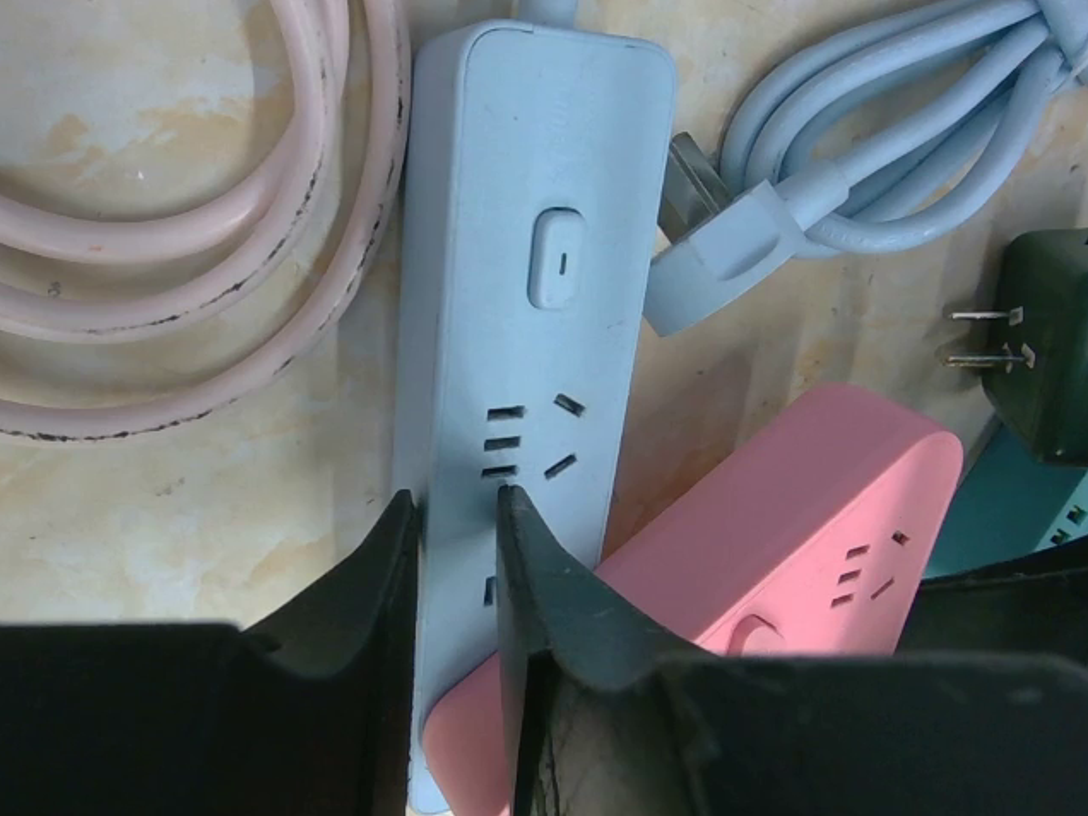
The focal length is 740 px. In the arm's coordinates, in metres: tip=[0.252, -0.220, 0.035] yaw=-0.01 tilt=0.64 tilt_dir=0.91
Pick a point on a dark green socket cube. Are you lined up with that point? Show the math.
Dark green socket cube: at (1082, 399)
Where the gripper would land, going straight down: (462, 505)
Error right in the picture ≈ 0.171 m
Error up in the picture ≈ 0.005 m
Picture right, in the arm's axes = (cos(yaw), sin(yaw)) = (cos(-0.01), sin(-0.01)) = (1.000, -0.010)
Picture up, in the arm's axes = (-sin(yaw), cos(yaw)) = (0.010, 1.000)
Move = error right × picture right + error up × picture up = 0.171 × (1.000, -0.010) + 0.005 × (0.010, 1.000) = (0.171, 0.003) m
Target = tip + move = (0.252, -0.220) + (0.171, 0.003) = (0.423, -0.217) m
Distance to move = √(0.171² + 0.003²) = 0.171 m
Lined up (within 0.02 m)? 0.171 ≥ 0.02, so no
